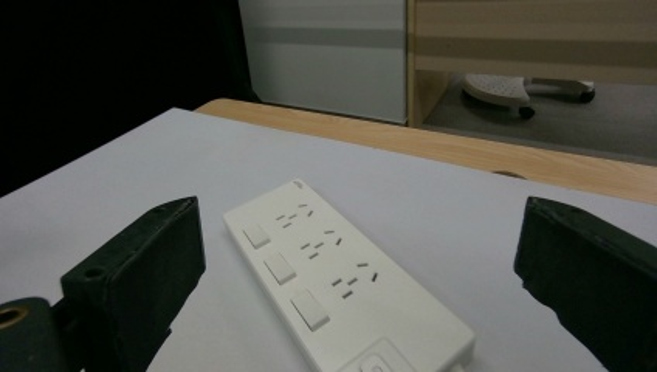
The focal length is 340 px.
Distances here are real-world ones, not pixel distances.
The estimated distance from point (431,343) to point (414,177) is 19 cm.
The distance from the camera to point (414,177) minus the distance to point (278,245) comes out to 9 cm.
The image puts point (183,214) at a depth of 8 cm.
